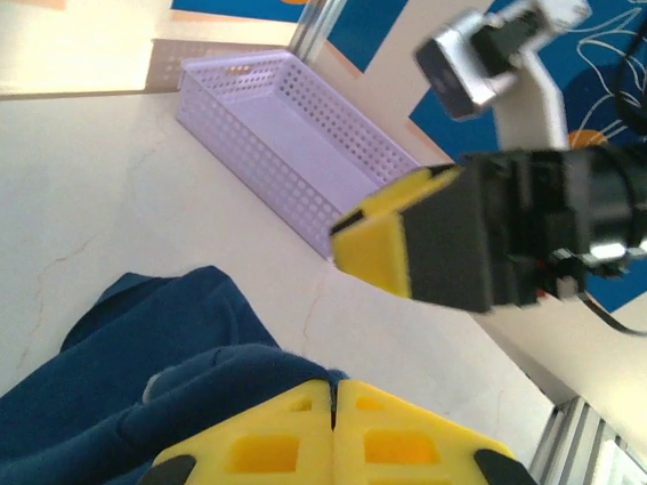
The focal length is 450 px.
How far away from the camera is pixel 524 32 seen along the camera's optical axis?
181 mm

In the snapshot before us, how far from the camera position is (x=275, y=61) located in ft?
2.458

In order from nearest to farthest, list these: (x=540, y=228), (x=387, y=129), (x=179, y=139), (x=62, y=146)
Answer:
1. (x=540, y=228)
2. (x=62, y=146)
3. (x=179, y=139)
4. (x=387, y=129)

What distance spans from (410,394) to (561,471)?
0.760 ft

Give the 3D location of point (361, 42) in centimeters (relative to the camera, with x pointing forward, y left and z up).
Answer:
(73.7, -6.2, 33.1)

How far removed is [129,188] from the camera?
0.516 meters

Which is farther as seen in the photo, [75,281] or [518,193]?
[75,281]

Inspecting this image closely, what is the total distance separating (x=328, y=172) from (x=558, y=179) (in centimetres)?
57.5

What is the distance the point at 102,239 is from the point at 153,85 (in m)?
0.298

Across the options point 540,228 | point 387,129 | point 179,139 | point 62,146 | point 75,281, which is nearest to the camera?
point 540,228

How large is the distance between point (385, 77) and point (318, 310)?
1.365ft

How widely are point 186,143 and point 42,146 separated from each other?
174 millimetres

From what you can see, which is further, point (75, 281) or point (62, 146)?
point (62, 146)

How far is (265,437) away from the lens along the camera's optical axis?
72mm

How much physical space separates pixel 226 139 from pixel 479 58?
0.458 metres

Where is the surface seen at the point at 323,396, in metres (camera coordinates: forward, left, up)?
(0.083, 0.000, -0.028)

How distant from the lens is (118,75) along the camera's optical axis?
1.966 ft

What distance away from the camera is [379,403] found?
0.263 feet

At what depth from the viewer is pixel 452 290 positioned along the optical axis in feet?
0.586

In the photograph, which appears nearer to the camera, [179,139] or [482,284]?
[482,284]

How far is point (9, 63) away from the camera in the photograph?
19.35 inches

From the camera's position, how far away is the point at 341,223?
0.768 ft

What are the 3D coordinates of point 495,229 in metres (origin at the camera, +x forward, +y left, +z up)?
(0.180, -0.070, 0.005)
